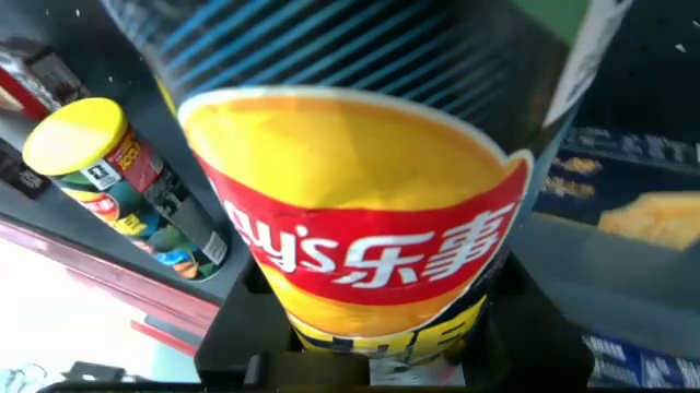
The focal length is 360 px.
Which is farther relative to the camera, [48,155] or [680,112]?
[680,112]

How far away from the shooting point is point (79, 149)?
0.821 feet

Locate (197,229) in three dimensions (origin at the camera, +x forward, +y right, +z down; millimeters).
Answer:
(357, -147, 29)

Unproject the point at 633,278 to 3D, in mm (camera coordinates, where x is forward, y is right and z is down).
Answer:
(340, 279, 75)

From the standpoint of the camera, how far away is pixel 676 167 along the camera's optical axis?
286 millimetres

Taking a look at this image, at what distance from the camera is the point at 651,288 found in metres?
0.333

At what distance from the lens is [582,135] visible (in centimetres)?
31.0

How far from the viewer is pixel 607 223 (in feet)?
1.189

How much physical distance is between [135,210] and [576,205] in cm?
41.3

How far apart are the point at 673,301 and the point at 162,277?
529mm

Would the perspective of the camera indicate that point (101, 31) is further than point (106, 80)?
No

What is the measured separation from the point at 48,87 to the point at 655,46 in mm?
721

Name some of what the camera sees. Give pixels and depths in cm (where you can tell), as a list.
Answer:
- standing chip can (143,202): 29.5 cm
- held chip can (372,251)

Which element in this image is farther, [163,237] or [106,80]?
[106,80]

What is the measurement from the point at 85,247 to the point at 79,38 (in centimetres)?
37.2

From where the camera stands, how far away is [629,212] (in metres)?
0.340

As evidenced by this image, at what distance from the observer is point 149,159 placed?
11.31 inches

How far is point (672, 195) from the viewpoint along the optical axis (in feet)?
1.012
